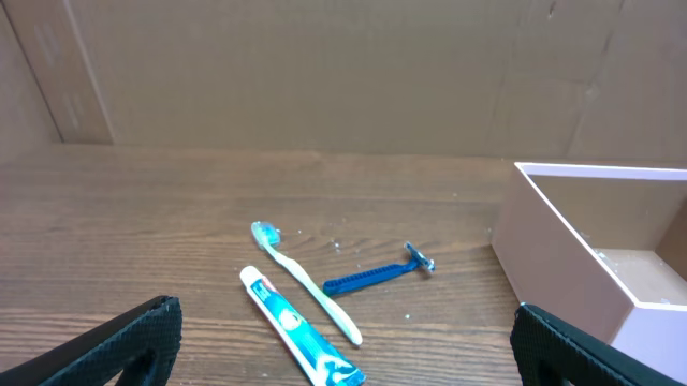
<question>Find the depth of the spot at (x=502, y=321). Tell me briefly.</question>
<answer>Roughly 30 cm from the viewpoint.</answer>
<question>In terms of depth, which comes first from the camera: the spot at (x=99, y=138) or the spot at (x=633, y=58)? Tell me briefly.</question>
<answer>The spot at (x=633, y=58) is closest.</answer>
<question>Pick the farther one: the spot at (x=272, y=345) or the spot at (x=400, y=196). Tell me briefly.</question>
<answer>It's the spot at (x=400, y=196).</answer>
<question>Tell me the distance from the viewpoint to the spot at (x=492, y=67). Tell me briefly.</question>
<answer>I'd estimate 54 cm.</answer>
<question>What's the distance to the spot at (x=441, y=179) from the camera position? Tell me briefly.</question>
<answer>Around 53 cm.</answer>
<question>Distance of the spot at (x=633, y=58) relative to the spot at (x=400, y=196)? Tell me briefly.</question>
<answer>The distance is about 42 cm.</answer>
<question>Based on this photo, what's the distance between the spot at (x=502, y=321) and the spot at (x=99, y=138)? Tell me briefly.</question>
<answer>I get 70 cm.</answer>
